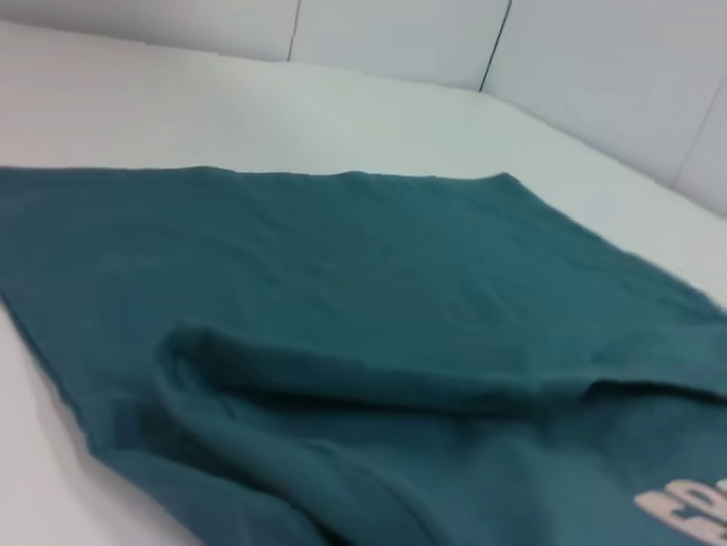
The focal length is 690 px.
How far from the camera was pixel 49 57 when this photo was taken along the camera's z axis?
0.696m

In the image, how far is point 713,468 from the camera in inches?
14.54

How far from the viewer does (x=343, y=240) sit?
1.635 feet

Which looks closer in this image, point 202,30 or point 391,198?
point 391,198

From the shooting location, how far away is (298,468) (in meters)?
0.266

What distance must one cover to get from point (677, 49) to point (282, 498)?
887 millimetres

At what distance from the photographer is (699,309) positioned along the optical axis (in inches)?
22.18

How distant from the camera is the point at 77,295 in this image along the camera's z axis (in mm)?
349

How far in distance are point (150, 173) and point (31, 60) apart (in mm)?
264

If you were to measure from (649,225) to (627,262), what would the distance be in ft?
0.548

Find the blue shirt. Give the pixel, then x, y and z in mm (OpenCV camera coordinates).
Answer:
(364, 296), at (5, 12, 432)

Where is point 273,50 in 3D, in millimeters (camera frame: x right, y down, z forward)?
(-112, -309, 947)

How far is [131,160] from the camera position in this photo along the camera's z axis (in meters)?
0.522

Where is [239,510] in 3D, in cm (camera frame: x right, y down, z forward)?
(-4.3, 8.5, 25.5)

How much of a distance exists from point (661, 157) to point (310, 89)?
487 mm

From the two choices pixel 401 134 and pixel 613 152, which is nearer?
pixel 401 134

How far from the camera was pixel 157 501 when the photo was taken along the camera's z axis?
25.3cm

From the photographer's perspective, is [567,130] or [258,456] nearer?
[258,456]
